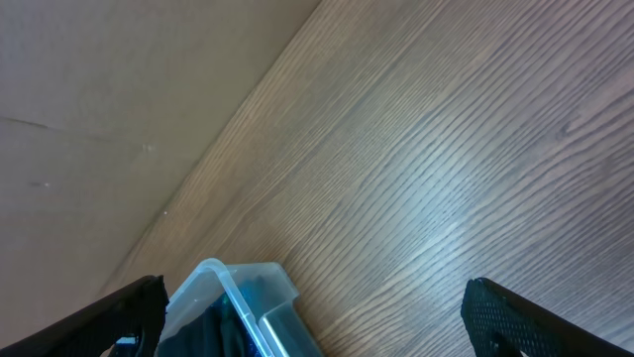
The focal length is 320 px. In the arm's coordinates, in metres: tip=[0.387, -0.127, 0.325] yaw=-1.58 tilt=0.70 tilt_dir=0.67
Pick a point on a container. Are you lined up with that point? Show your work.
Container: at (256, 284)
Going straight down, the gripper lands at: (445, 230)
Gap right in the picture ≈ -0.235 m
Gap up in the picture ≈ -0.077 m
Picture right, in the arm's axes = (cos(yaw), sin(yaw)) = (cos(-1.58), sin(-1.58)) = (-0.009, -1.000)
Picture up, in the arm's axes = (-sin(yaw), cos(yaw)) = (1.000, -0.009)
Move = gap right × picture right + gap up × picture up = -0.235 × (-0.009, -1.000) + (-0.077) × (1.000, -0.009) = (-0.075, 0.236) m
Goal = tip + move = (0.387, -0.127) + (-0.075, 0.236) = (0.312, 0.109) m
Distance to move = √((-0.075)² + 0.236²) = 0.248 m
Lined up (within 0.02 m)? 0.248 ≥ 0.02, so no
